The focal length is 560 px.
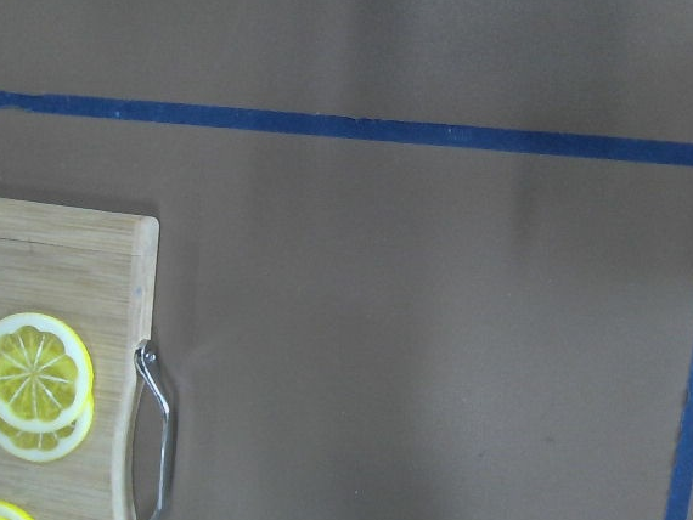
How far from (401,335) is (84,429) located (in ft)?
0.526

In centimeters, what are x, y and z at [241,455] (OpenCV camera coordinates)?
(-5.3, 9.9, 28.5)

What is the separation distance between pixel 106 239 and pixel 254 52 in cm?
11.2

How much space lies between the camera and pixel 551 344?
259 millimetres

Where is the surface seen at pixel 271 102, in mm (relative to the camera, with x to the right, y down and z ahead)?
(-35, -74, 266)

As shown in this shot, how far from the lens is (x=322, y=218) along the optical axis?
0.881 ft

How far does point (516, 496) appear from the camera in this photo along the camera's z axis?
0.268 m

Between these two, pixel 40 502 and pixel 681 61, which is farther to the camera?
pixel 40 502

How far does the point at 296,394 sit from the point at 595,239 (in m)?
0.159

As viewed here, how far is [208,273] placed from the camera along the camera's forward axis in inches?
10.97

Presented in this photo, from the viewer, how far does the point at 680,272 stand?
24.8 cm

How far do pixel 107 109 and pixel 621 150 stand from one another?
0.794ft

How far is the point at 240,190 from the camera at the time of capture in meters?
0.273

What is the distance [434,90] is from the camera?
10.06 inches

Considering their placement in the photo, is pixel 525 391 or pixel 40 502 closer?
pixel 525 391

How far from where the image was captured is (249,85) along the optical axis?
0.876ft

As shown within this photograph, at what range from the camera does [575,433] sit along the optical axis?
262 millimetres

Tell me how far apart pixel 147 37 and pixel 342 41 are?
0.309ft

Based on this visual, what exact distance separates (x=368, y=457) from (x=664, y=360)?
0.145 m

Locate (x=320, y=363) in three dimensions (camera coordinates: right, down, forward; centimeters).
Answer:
(-1.3, 5.1, 27.5)

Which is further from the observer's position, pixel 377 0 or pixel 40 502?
pixel 40 502
